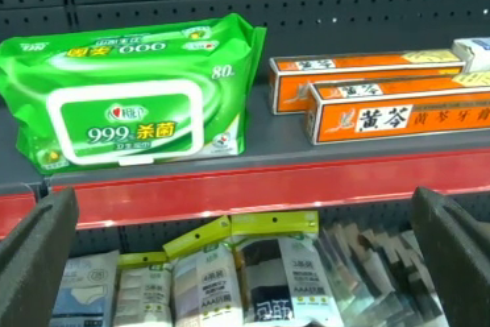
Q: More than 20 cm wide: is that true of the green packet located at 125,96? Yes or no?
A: No.
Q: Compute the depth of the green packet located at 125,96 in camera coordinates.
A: Roughly 31.6 cm from the viewpoint.
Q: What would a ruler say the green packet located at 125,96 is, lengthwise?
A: close to 18.8 cm
